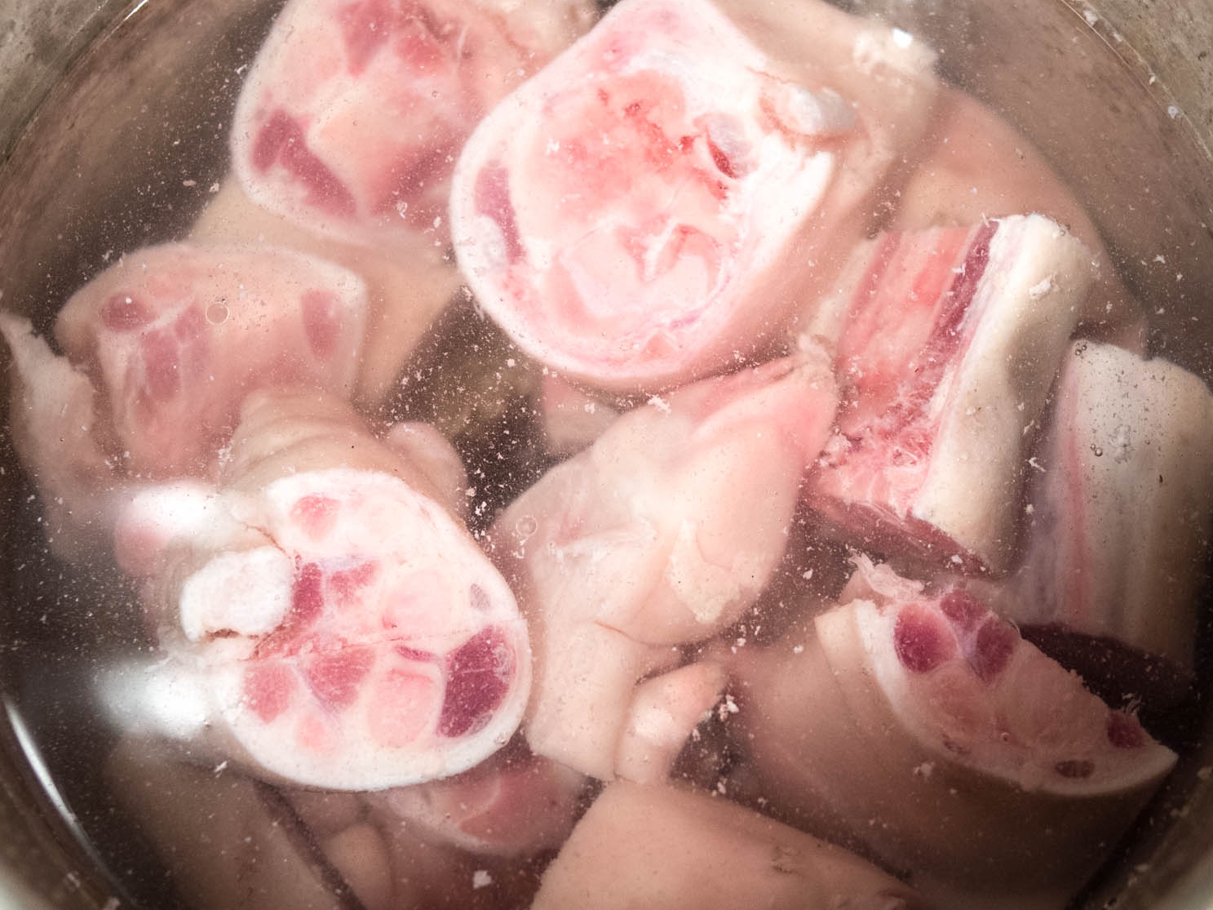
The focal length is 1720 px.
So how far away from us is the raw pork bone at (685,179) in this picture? 29.1 cm
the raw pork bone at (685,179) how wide 6.1 cm
